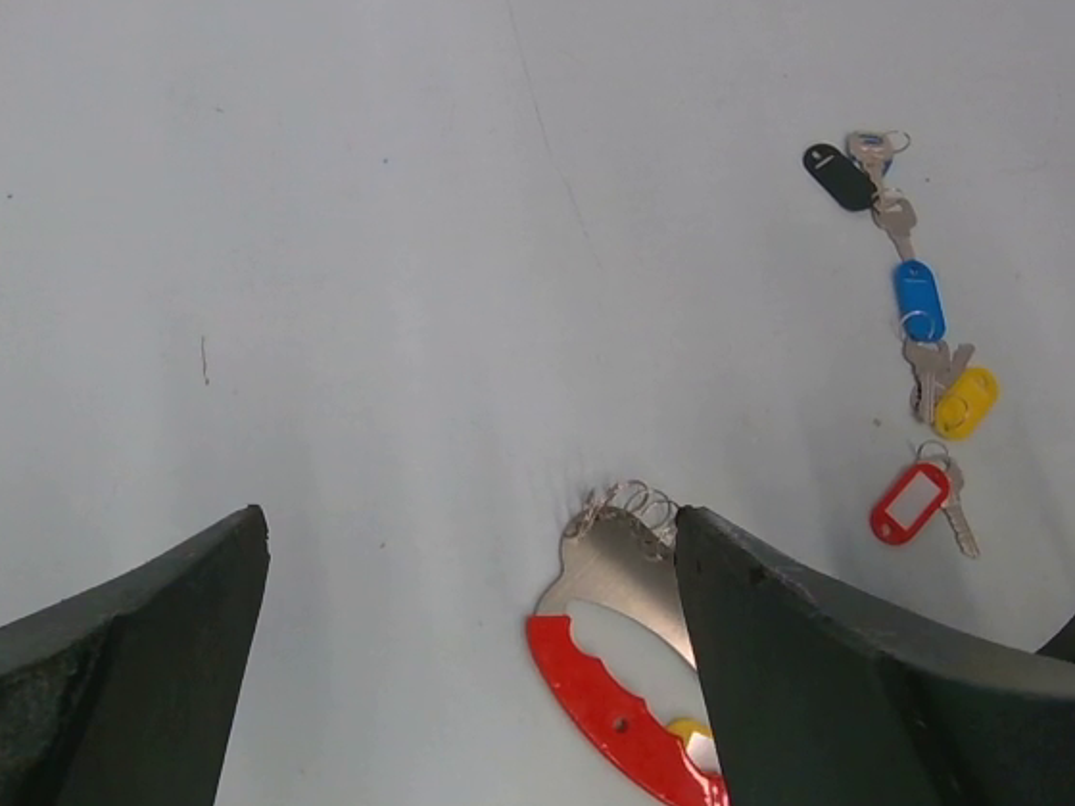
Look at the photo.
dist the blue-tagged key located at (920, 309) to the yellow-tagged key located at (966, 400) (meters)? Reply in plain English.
The 3D distance between the blue-tagged key located at (920, 309) and the yellow-tagged key located at (966, 400) comes to 0.053 m.
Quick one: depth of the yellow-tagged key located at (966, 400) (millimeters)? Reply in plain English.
In camera coordinates, the yellow-tagged key located at (966, 400) has a depth of 378 mm.
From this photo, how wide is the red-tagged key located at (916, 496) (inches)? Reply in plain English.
The true width of the red-tagged key located at (916, 496) is 0.9 in.
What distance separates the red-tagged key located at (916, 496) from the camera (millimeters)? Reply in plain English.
Seen from the camera, the red-tagged key located at (916, 496) lies at a depth of 365 mm.
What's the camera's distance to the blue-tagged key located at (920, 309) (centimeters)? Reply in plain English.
In this image, the depth of the blue-tagged key located at (920, 309) is roughly 39.4 cm.
